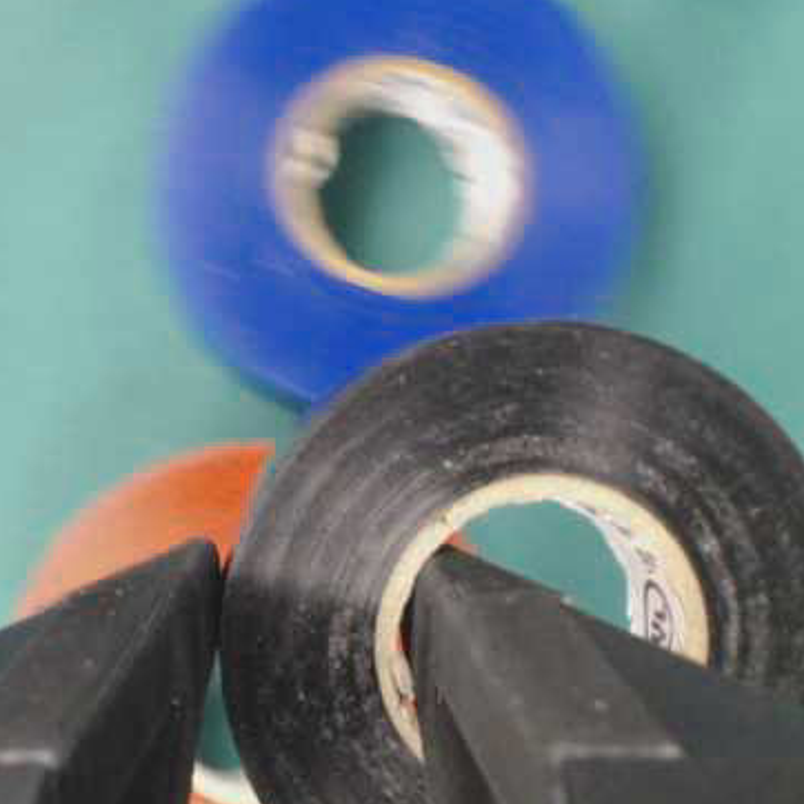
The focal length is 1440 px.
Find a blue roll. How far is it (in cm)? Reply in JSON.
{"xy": [485, 63], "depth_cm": 21.9}
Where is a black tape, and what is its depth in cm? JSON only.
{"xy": [471, 409], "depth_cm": 13.7}
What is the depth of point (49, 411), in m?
0.228
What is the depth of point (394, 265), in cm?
23.7
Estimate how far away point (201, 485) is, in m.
0.212
